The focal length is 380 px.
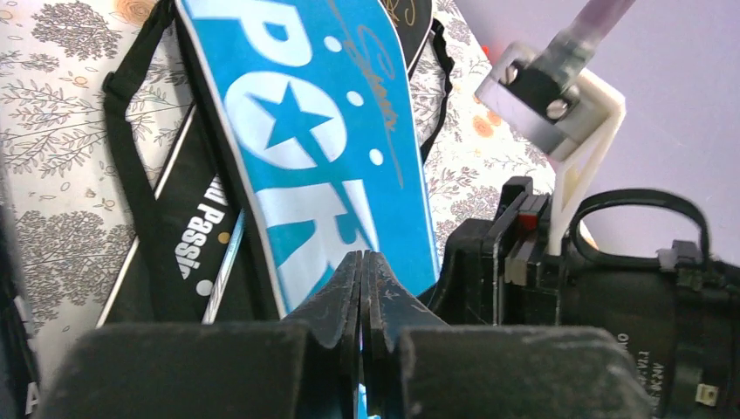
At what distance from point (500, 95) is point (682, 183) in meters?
0.501

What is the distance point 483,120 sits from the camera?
0.551 m

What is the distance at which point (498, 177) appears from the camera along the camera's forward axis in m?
0.511

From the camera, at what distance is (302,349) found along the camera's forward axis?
0.035 meters

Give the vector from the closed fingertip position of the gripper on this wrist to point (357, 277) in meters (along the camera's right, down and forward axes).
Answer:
(-0.002, 0.000, -0.038)

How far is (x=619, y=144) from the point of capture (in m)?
0.527

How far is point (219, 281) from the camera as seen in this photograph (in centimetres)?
25.8

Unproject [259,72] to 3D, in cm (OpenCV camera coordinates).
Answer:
(-9.4, -11.8, 31.2)

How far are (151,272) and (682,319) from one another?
0.276 meters

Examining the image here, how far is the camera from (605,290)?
0.135m

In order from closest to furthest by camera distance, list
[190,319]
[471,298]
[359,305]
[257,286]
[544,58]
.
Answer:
[359,305] < [544,58] < [471,298] < [190,319] < [257,286]

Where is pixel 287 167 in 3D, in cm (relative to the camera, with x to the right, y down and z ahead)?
(-6.8, -3.7, 30.1)

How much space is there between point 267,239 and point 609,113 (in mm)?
221

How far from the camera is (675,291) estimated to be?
12.6 cm

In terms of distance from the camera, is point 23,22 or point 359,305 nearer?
point 359,305

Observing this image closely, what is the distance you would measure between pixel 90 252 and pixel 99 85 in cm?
14.4

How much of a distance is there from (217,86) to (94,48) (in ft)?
0.417

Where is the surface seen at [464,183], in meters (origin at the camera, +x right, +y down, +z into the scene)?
(0.117, -0.038, 0.473)

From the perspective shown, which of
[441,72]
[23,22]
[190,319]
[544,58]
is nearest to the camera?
[544,58]

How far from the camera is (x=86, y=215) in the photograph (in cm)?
26.3

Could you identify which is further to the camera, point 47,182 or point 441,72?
point 441,72

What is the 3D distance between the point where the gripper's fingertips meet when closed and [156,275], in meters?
0.171

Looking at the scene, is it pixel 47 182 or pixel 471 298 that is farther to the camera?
pixel 47 182

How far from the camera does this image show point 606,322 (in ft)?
0.431

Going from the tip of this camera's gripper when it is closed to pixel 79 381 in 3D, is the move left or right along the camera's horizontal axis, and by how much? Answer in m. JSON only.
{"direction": "left", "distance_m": 0.022}

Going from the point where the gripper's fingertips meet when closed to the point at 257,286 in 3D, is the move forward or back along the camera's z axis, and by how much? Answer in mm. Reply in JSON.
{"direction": "forward", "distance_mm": 124}

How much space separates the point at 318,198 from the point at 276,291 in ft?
0.277
